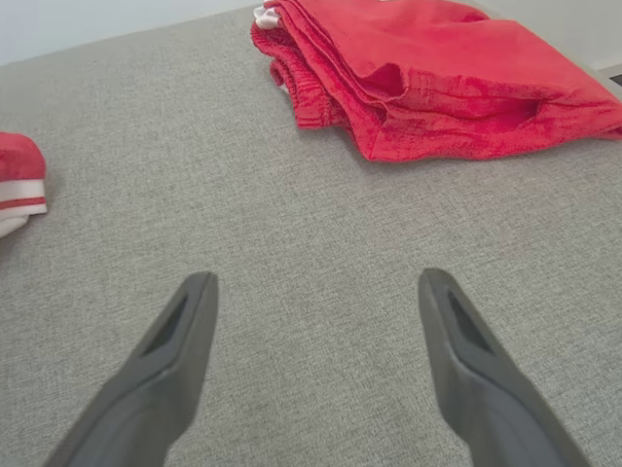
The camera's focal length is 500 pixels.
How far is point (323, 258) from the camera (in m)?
0.225
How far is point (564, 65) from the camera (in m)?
0.286
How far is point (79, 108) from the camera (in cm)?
32.3
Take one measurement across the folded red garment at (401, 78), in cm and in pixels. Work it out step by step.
Actual size: about 19.3 cm
Edges: (271, 64), (621, 103)
Apparent size = sqrt((621 - 271)^2 + (103 - 64)^2) = 352 px
